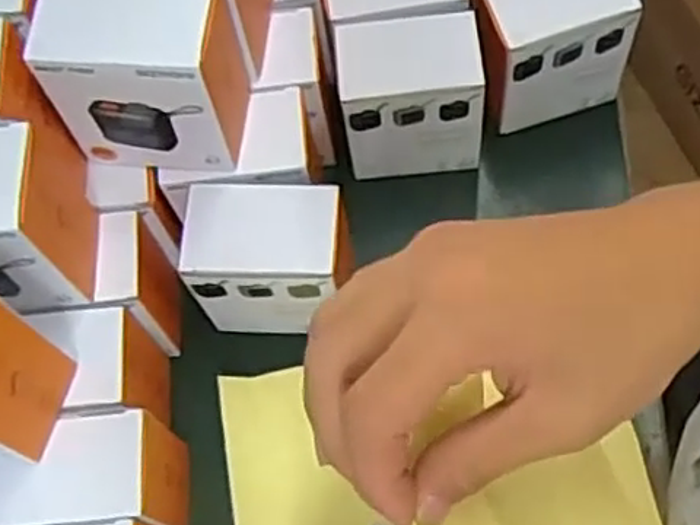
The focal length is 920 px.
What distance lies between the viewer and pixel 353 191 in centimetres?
71.4

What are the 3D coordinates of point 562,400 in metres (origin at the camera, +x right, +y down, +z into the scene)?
(0.061, 0.040, 0.260)

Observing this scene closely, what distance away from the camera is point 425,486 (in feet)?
0.91

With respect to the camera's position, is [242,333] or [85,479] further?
[242,333]

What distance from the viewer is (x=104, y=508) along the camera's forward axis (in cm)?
52.6

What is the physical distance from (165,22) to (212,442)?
0.31m

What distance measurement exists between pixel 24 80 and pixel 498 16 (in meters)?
0.31

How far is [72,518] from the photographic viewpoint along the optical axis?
0.53 m

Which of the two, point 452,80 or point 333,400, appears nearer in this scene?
point 333,400

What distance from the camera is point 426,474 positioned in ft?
0.91

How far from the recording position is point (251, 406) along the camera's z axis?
0.65m

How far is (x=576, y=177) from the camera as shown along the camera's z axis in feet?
2.35

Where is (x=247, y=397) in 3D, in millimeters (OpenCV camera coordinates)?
(-72, 95, 651)

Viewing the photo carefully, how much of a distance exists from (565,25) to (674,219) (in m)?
0.37

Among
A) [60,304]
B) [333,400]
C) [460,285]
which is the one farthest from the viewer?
[60,304]

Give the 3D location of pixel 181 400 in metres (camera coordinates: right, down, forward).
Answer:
(-0.122, 0.101, 0.675)

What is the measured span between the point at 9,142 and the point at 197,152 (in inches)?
5.18

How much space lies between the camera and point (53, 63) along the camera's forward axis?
50.7cm

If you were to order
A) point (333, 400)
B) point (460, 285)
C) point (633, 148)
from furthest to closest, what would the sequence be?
point (633, 148), point (333, 400), point (460, 285)

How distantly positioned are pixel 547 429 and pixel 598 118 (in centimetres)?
50.6

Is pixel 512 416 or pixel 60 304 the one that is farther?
pixel 60 304

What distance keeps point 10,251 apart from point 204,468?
9.71 inches

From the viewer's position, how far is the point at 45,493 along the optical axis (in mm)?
529
